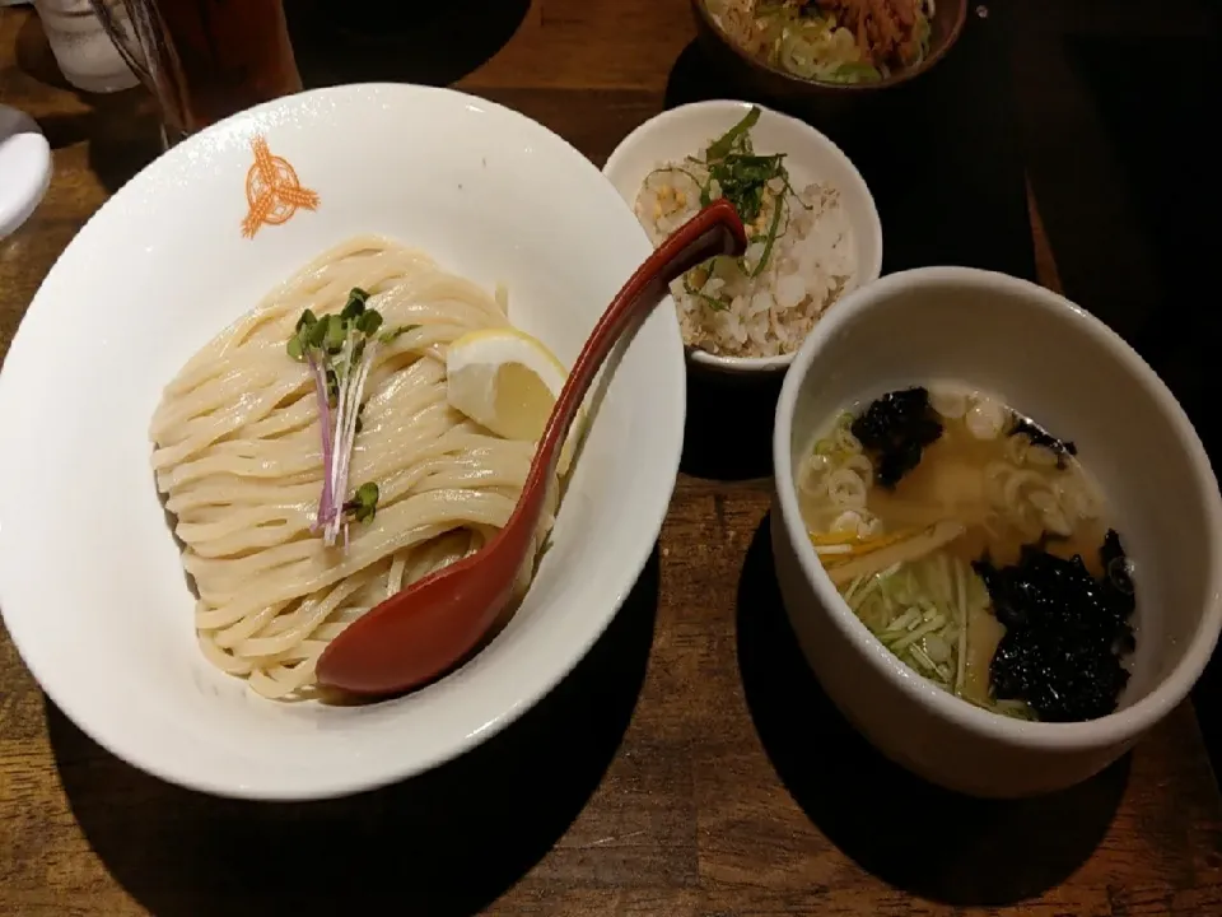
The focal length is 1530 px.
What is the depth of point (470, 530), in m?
0.534
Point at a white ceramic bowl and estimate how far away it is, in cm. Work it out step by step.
Pixel: (768, 142)
Edges: (646, 121), (880, 261)
Size in the image = √((880 − 646)² + (261 − 121)²) = 273 px
Real size ≈ 11.6 cm
Distance from the camera = focal length × real size ÷ size in the image = 1530 × 11.6 ÷ 273 = 65.0 cm
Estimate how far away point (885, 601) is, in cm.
53.4
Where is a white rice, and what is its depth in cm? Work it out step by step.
Pixel: (731, 283)
Edges: (637, 214), (838, 298)
Size in the image = √((838 − 637)² + (298 − 214)²) = 218 px
Real size ≈ 8.9 cm
Distance from the camera = focal length × real size ÷ size in the image = 1530 × 8.9 ÷ 218 = 62.5 cm
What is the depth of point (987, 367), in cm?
57.1
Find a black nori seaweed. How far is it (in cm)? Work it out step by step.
Pixel: (1062, 631)
Edges: (1041, 541), (1067, 720)
Size in the image = √((1067 − 1041)² + (720 − 541)²) = 181 px
Real size ≈ 6.2 cm
Distance from the camera = focal length × real size ÷ size in the image = 1530 × 6.2 ÷ 181 = 52.4 cm
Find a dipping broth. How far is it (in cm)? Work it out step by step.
Pixel: (974, 550)
Edges: (842, 415), (1116, 701)
Size in the image = √((1116 − 842)² + (701 − 415)²) = 396 px
Real size ≈ 14.2 cm
Distance from the camera = focal length × real size ÷ size in the image = 1530 × 14.2 ÷ 396 = 54.9 cm
